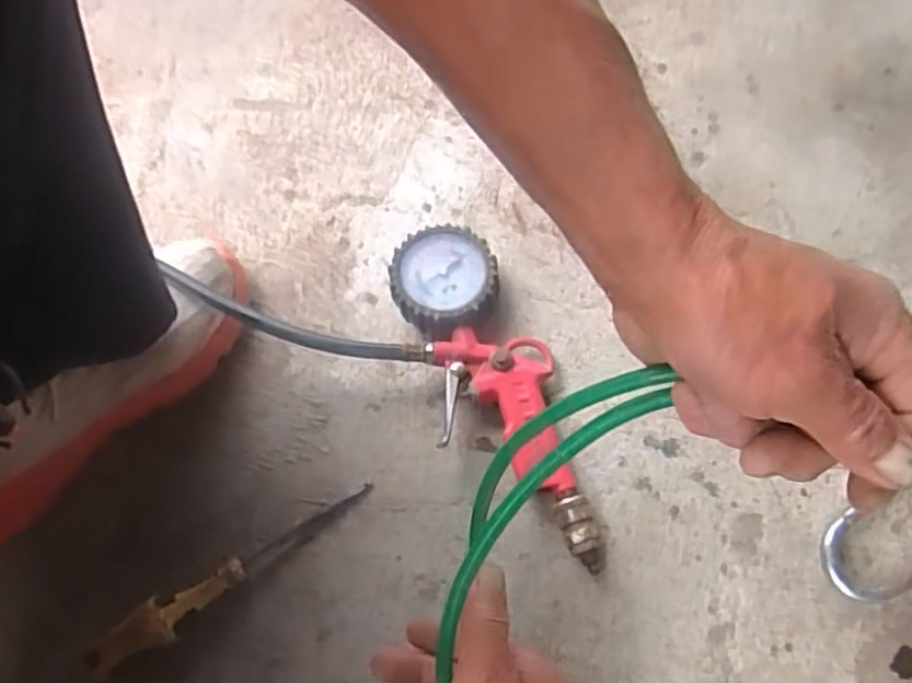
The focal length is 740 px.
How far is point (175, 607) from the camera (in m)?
0.47
